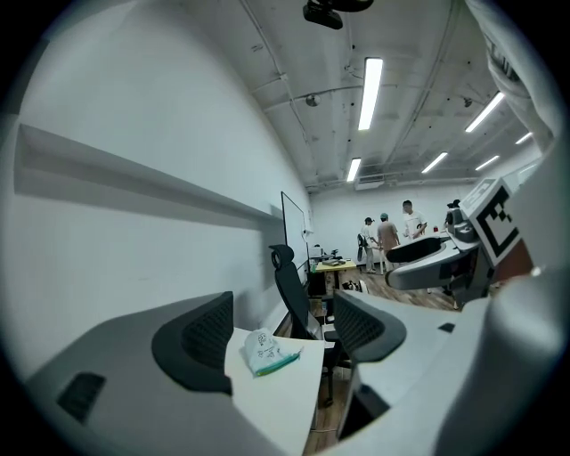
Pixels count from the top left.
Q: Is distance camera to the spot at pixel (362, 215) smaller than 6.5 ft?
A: No.
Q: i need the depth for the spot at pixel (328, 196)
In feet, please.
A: About 15.9 ft.
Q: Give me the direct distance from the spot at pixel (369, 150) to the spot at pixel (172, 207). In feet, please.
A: About 13.7 ft.
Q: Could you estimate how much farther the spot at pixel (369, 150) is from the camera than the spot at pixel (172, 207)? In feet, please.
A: About 7.7 ft.
